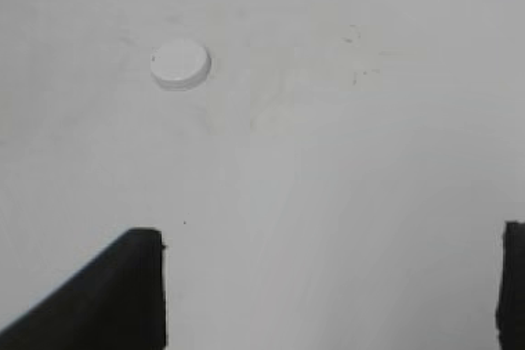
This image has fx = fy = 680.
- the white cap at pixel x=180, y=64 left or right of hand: left
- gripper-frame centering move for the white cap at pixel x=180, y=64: 10 centimeters left, 7 centimeters down
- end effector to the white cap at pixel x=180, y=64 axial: 34 centimeters
